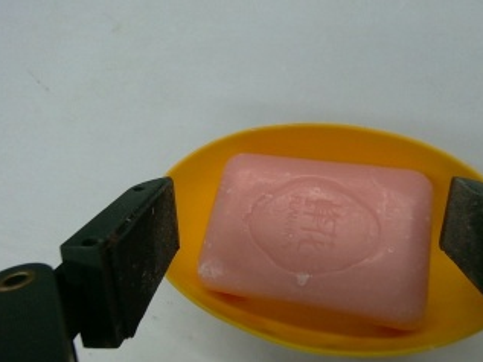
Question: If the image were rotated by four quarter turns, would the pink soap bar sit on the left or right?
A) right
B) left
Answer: A)

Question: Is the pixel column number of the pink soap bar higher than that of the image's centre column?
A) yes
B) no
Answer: A)

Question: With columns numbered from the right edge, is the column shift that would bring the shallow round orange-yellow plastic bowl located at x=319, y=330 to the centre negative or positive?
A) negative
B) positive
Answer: B)

